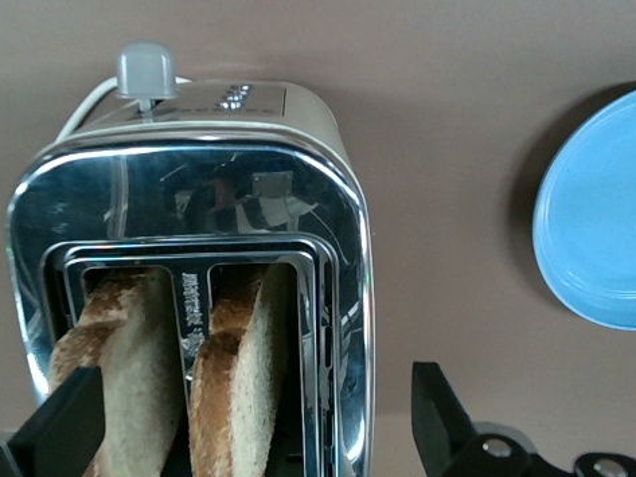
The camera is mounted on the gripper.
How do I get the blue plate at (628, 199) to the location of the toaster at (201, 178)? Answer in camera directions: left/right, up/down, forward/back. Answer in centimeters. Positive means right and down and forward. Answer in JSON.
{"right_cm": -29.1, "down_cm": -1.7, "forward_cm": -19.4}
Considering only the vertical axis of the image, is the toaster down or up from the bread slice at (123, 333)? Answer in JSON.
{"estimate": "up"}
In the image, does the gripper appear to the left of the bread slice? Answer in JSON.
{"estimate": false}
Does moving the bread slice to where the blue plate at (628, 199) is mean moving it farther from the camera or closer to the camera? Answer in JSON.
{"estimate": "farther"}
